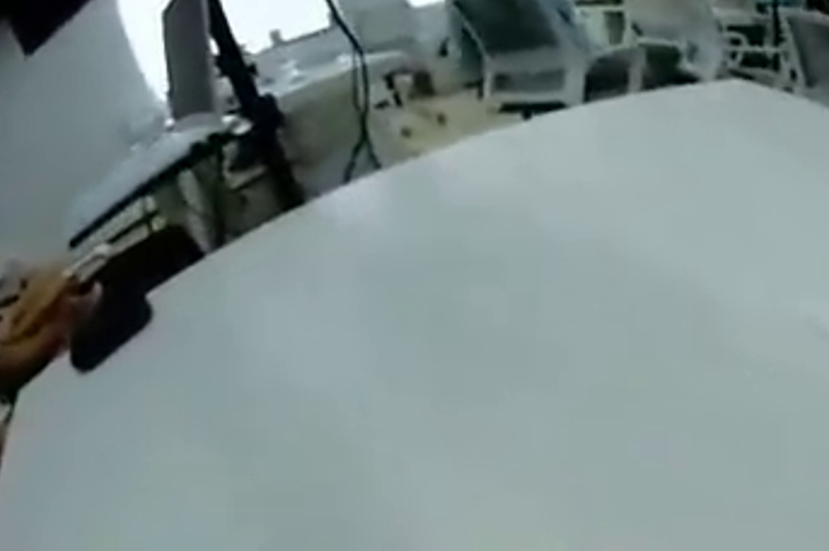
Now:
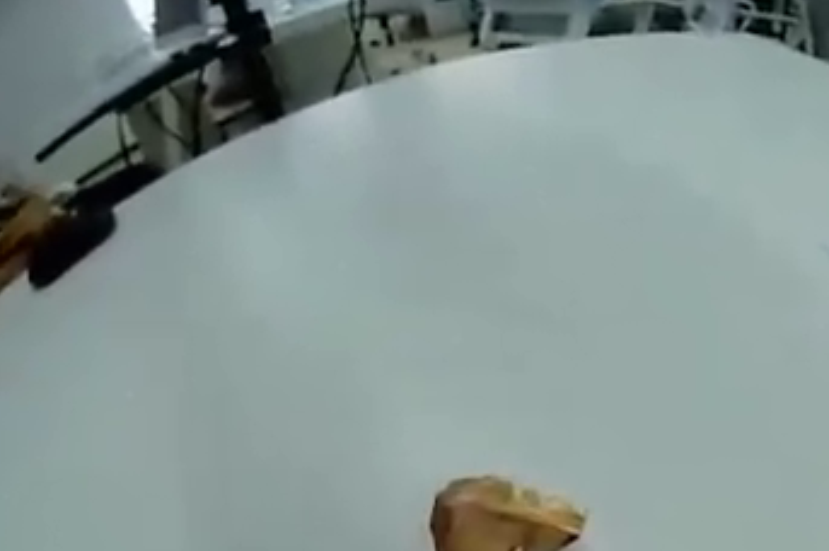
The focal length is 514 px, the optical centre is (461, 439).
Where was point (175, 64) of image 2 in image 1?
[195, 152]
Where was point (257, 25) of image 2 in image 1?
[269, 110]
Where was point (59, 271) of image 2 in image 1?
[101, 357]
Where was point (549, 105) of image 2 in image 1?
[542, 189]
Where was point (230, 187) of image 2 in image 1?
[255, 280]
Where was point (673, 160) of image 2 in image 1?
[654, 240]
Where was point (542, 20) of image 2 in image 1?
[539, 77]
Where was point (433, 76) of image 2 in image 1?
[434, 163]
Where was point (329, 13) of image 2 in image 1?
[335, 82]
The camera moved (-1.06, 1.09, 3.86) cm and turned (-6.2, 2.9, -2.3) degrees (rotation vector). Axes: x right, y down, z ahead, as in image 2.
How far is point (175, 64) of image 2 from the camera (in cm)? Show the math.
Same point in image 1: (195, 152)
Lens distortion: too large to triangulate
Estimated depth ≈ 40.5 cm
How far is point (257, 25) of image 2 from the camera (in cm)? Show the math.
Same point in image 1: (269, 110)
Lens distortion: too large to triangulate
Estimated depth ≈ 51.9 cm
